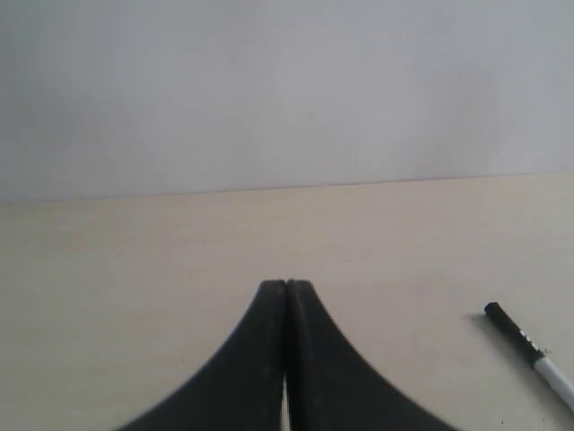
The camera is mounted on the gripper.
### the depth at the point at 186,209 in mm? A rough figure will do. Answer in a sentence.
From the viewpoint of this photo, the point at 186,209 is 669 mm away.

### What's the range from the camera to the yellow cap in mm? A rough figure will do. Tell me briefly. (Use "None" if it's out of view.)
None

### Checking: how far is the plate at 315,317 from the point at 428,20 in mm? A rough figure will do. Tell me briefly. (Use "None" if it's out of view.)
None

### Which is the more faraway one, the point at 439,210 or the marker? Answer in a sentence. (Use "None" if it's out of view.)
In this photo, of the point at 439,210 and the marker, the more distant one is the point at 439,210.

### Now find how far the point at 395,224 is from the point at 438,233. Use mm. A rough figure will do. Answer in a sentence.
The distance of the point at 438,233 from the point at 395,224 is about 59 mm.

